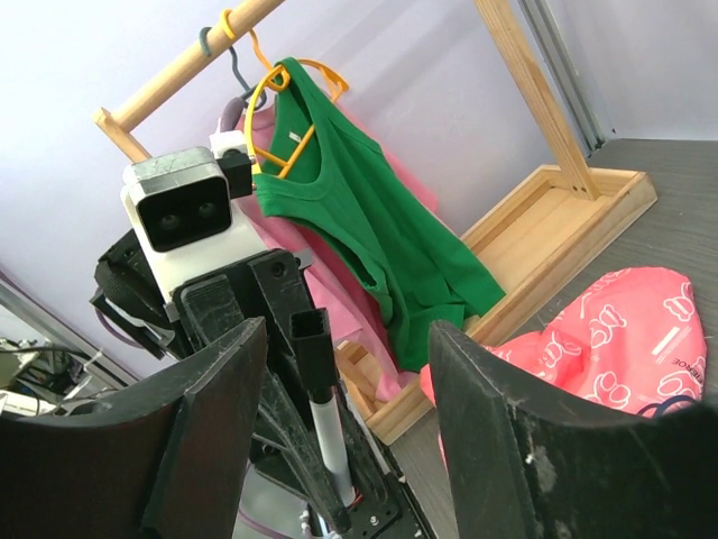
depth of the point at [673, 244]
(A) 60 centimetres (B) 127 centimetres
A
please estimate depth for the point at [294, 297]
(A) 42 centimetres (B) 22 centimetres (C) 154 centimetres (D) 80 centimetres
B
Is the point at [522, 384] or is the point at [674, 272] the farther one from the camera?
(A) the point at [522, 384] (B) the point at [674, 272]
B
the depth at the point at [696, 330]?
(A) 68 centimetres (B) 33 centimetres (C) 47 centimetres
C
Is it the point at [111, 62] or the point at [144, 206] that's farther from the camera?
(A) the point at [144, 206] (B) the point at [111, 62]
B
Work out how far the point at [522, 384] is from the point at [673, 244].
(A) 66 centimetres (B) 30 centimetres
A
